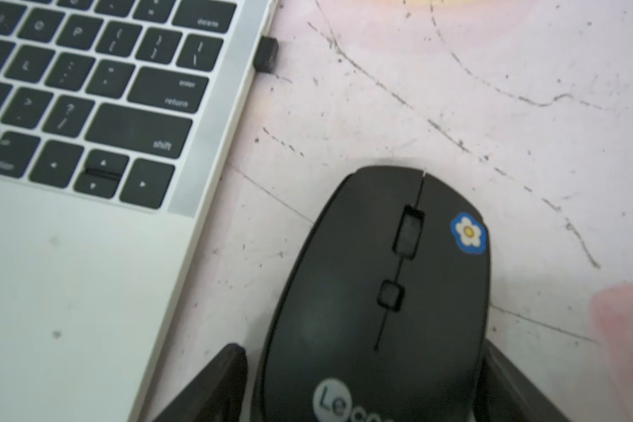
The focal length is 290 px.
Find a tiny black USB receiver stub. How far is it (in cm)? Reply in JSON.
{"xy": [266, 55], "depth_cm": 12.3}
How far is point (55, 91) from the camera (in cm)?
12.0
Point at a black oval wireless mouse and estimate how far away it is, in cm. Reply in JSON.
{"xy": [382, 279], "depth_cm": 8.3}
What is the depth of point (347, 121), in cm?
12.3
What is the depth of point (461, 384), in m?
0.077
